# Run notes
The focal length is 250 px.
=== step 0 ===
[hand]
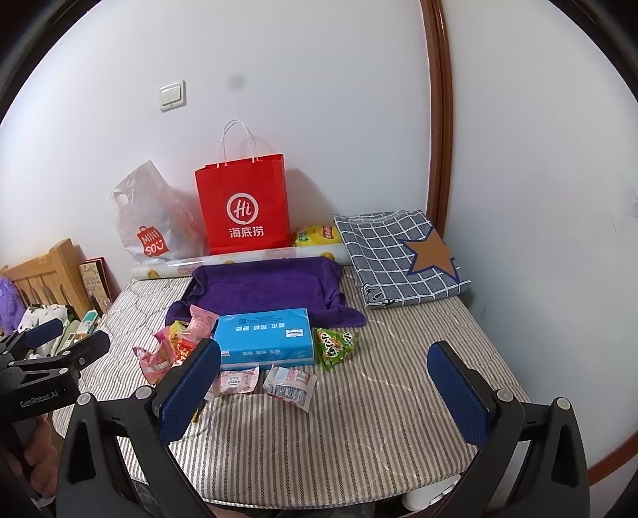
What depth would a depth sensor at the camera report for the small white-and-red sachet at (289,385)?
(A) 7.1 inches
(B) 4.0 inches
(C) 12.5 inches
(C)
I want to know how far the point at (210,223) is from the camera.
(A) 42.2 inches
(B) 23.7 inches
(B)
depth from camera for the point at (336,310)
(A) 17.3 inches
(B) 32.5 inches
(A)
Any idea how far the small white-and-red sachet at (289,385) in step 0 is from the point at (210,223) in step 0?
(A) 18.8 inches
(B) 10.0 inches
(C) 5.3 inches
(A)
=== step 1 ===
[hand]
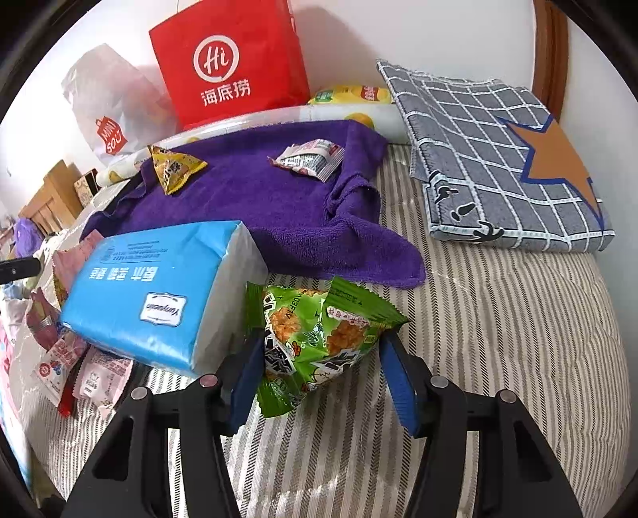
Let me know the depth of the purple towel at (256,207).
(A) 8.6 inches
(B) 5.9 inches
(A)
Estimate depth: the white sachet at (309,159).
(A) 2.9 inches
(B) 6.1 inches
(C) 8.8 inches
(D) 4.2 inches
(C)
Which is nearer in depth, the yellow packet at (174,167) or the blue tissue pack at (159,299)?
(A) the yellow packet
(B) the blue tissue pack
(B)
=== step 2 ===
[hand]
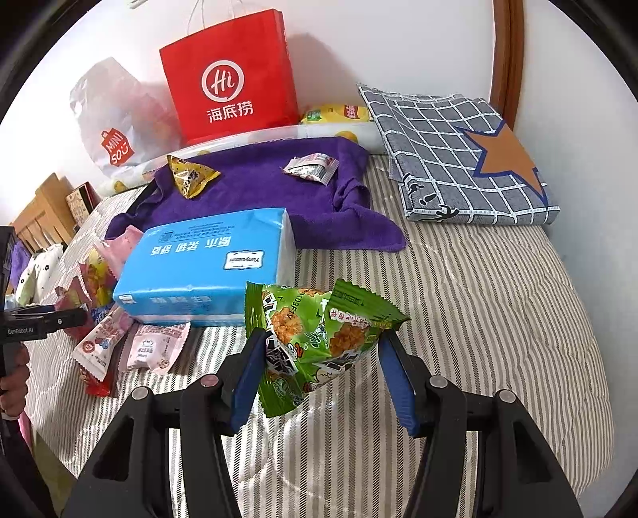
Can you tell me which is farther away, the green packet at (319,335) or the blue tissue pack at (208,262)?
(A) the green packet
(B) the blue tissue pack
(B)
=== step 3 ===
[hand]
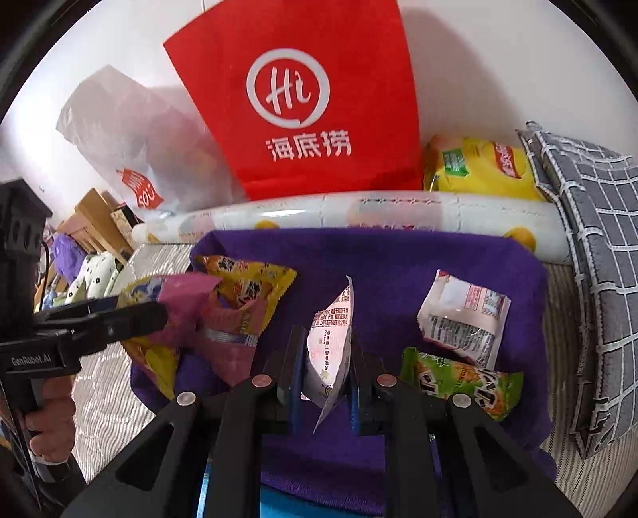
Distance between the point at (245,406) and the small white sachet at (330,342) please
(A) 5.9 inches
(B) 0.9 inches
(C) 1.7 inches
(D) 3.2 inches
(C)
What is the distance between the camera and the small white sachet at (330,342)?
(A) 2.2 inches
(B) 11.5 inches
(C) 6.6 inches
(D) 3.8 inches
(D)
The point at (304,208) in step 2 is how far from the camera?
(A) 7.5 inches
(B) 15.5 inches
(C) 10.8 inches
(C)
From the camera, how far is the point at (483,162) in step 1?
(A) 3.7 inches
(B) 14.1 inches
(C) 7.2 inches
(C)
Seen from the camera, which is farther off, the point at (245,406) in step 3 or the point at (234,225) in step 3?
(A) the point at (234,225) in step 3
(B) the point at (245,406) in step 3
(A)
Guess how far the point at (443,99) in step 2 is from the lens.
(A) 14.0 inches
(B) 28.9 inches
(A)
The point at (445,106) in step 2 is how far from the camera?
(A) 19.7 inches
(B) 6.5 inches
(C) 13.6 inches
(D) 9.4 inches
(C)
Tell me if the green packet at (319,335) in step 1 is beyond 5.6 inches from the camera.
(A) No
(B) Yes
(A)
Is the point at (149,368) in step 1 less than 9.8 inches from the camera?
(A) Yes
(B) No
(A)
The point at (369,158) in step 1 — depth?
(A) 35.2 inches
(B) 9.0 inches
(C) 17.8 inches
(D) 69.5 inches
(B)
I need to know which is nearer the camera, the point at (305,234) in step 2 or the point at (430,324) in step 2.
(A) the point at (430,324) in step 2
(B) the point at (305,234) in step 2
(A)
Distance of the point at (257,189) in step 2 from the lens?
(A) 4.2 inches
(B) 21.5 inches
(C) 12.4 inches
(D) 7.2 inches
(C)
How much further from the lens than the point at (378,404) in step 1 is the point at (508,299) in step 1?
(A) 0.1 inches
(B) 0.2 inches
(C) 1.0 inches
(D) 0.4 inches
(C)
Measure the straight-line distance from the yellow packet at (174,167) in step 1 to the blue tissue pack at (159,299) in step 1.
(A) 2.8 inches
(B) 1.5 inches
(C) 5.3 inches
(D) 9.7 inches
(D)
